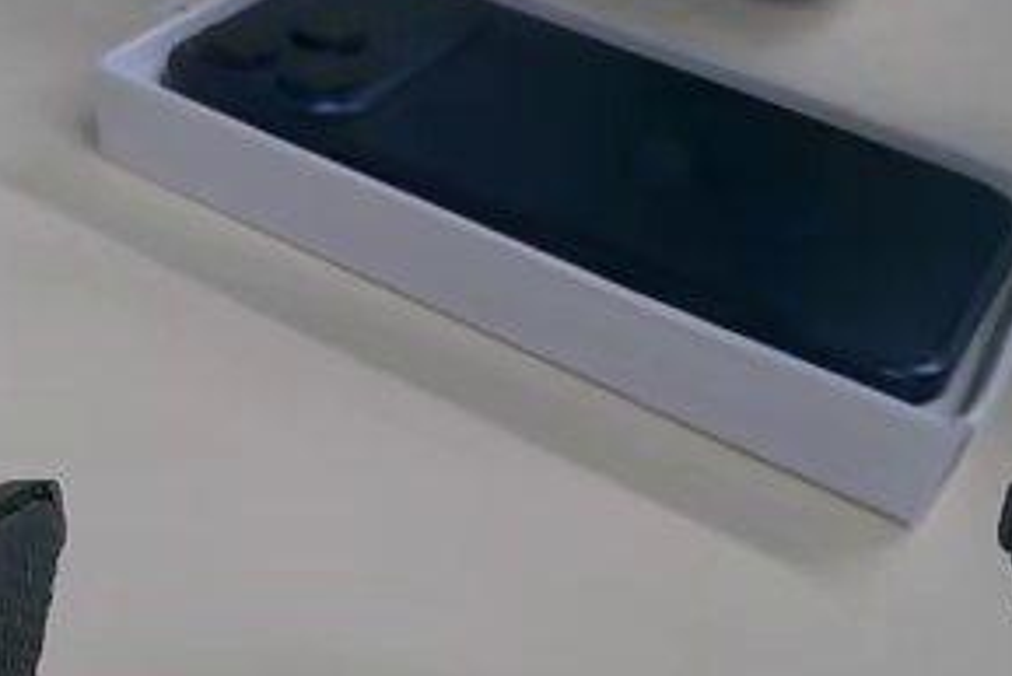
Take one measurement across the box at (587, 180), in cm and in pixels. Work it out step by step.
Real size ≈ 17.1 cm
Edges: (196, 7), (1009, 368)
Size in pixels = √((1009 − 196)² + (368 − 7)²) = 890 px
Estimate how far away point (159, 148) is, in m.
0.268
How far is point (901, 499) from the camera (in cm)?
22.4
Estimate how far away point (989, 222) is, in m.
0.253
